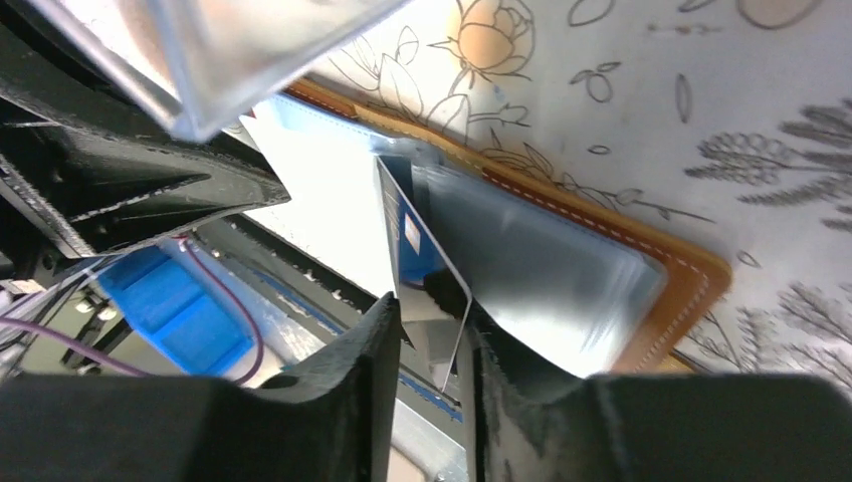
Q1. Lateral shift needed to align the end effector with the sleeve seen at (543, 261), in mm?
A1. The left/right displacement of the sleeve seen at (543, 261) relative to the tool tip is 31 mm to the right.

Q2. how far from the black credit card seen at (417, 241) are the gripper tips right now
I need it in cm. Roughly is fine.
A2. From the end effector fingertips to the black credit card seen at (417, 241) it is 3 cm.

